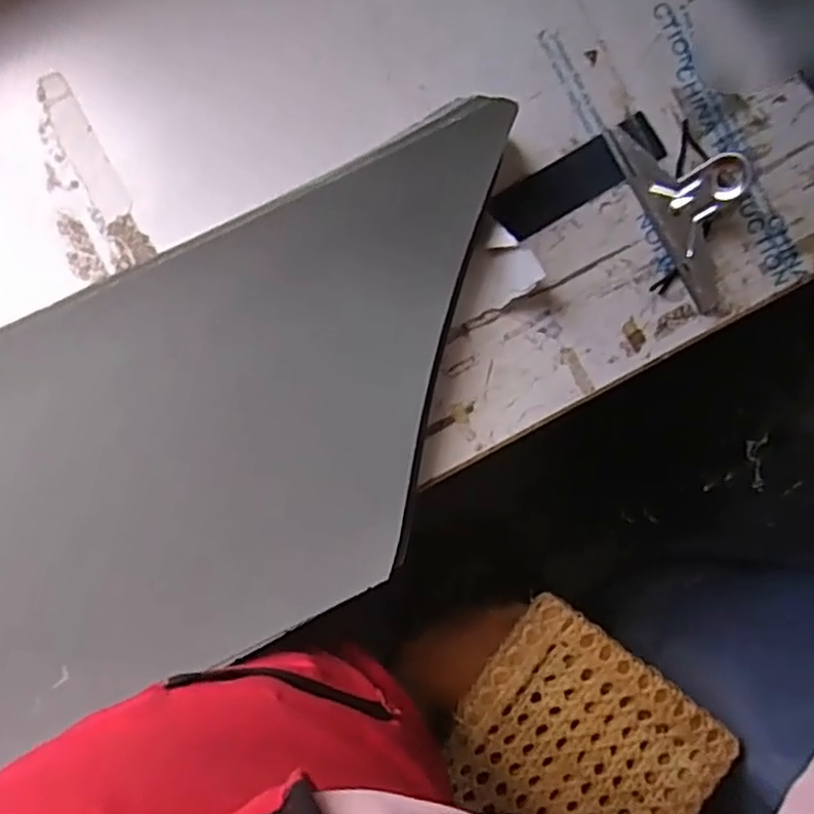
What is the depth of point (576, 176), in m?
0.527
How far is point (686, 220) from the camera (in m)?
0.490
